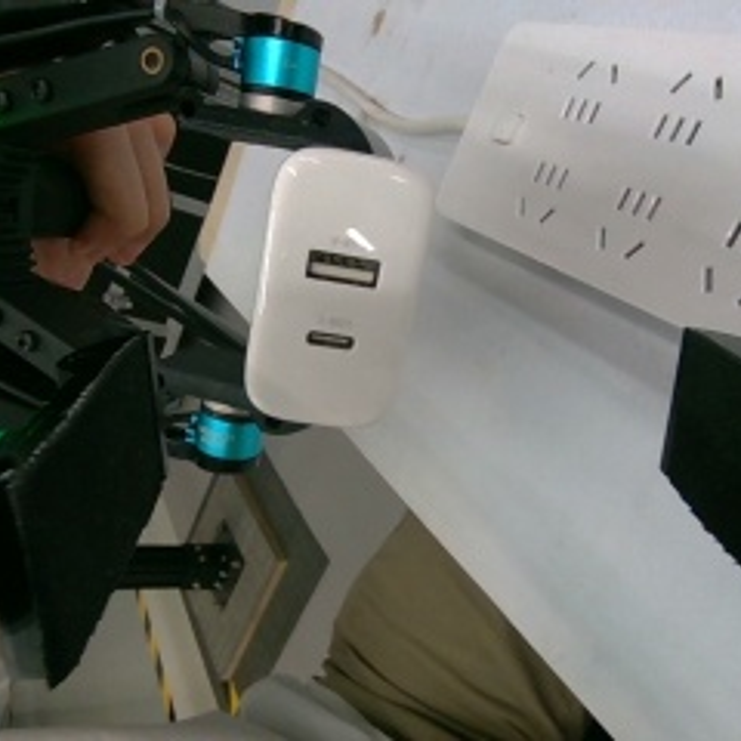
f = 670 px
The estimated width of the white plug-in charger at pixel column 350, row 199 is three centimetres.
In real life, the white plug-in charger at pixel column 350, row 199 is about five centimetres long.
